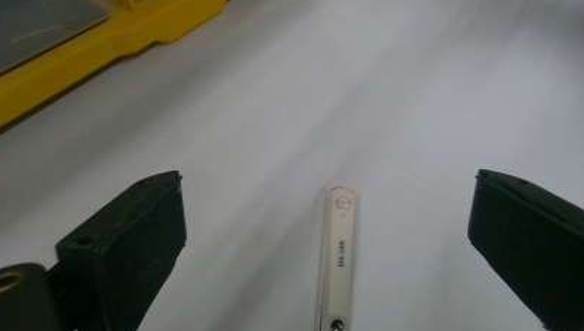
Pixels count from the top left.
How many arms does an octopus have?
An octopus has eight arms.

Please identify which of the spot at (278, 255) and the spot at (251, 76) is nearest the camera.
The spot at (278, 255).

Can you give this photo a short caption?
Open gripper above a white surface

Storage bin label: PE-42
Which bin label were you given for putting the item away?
The bin label is PE-42.

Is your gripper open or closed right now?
It's open, with a wide gap between the two dark fingers.

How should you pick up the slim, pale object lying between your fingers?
Close your fingers gently on its two long sides and lift it straight up.

